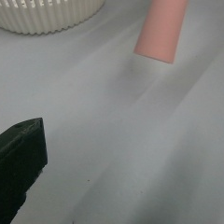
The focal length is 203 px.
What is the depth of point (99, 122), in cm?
16.1
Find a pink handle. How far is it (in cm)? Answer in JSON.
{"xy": [162, 28], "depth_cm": 14.9}
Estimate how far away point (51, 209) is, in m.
0.122
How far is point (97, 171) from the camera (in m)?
0.138
